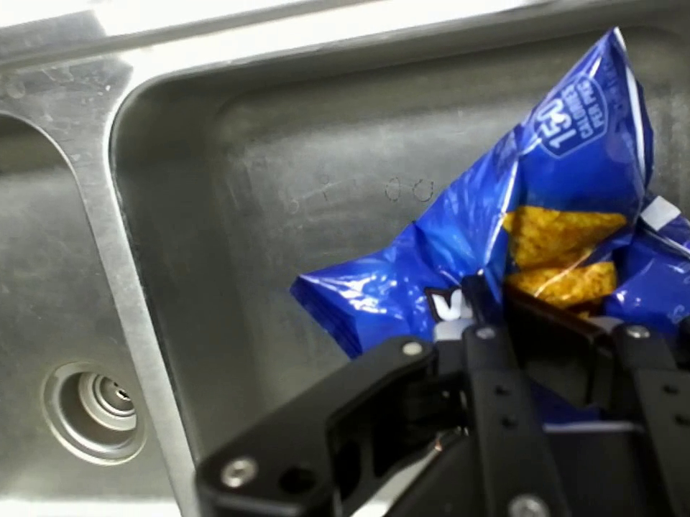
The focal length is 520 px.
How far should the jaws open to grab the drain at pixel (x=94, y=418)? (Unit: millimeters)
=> 89 millimeters
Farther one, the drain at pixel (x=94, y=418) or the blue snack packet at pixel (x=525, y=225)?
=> The drain
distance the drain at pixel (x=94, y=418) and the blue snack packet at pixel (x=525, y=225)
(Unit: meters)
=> 0.572 meters
